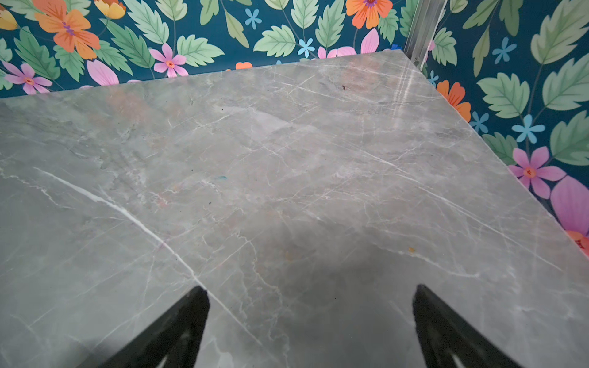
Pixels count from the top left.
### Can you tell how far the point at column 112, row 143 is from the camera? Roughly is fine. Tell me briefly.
The point at column 112, row 143 has a depth from the camera of 275 millimeters.

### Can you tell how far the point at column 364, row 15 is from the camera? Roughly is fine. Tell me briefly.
The point at column 364, row 15 has a depth from the camera of 371 millimeters.

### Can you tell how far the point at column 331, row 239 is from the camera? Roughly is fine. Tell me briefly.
The point at column 331, row 239 has a depth from the camera of 189 millimeters.

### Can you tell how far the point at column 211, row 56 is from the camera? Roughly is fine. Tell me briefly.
The point at column 211, row 56 has a depth from the camera of 384 millimeters.

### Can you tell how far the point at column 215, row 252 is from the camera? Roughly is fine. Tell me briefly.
The point at column 215, row 252 has a depth from the camera of 186 millimeters.

